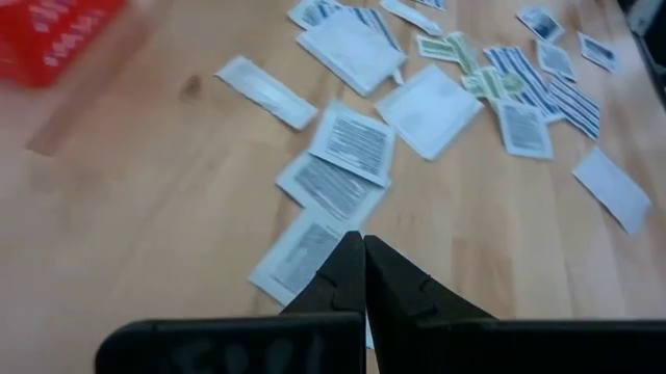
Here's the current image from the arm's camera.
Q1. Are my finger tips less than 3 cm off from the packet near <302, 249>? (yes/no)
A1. no

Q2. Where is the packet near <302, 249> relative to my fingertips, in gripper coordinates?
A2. left by 2.7 cm / down by 2.9 cm / forward by 4.9 cm

